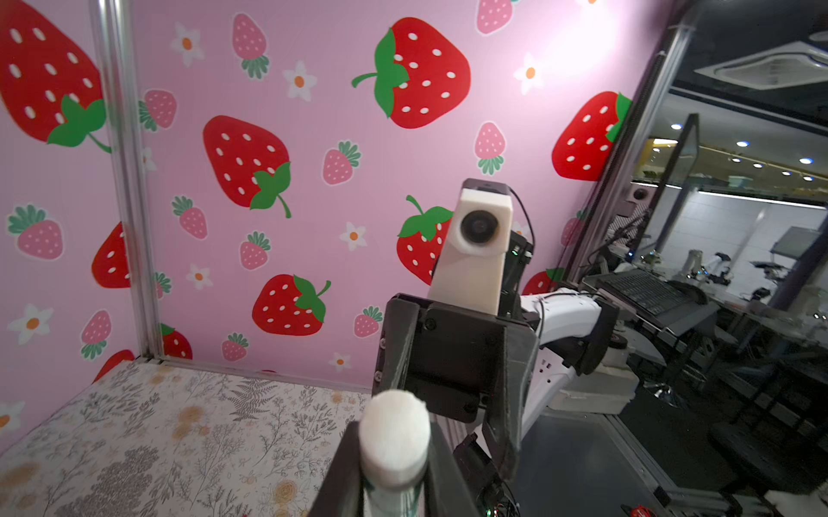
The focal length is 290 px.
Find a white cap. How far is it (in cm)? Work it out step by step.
Location: (395, 426)
Edges: (359, 439), (430, 439)
Size in pixels = 430 - 359 = 71 px
Real size ≈ 1.7 cm
Distance = focal length × real size / size in pixels = 290 × 1.7 / 71 = 6.9 cm
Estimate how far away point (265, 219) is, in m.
0.632
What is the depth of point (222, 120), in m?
0.566
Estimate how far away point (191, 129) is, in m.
0.571
